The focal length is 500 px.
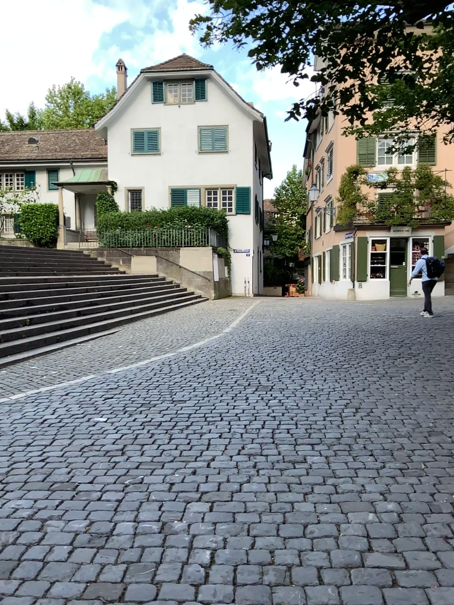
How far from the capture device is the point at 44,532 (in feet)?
9.01

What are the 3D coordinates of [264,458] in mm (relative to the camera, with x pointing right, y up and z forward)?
(272, -1163, 3701)

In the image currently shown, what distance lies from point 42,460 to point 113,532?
127 centimetres

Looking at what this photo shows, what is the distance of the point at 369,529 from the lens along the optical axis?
2.68 metres

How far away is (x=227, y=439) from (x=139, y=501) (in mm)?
1173

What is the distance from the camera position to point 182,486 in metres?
3.25

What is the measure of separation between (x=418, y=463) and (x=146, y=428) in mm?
2263

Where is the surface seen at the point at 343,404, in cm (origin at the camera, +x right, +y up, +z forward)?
(113, -101, 492)

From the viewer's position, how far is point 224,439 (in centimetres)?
411

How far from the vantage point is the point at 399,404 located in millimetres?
4812

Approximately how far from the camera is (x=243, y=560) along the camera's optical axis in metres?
2.43

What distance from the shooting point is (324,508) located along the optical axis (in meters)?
2.93

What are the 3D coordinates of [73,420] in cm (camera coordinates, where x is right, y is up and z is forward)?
(-144, -112, 469)

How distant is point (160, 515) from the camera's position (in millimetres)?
2883

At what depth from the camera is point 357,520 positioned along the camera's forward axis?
278 cm
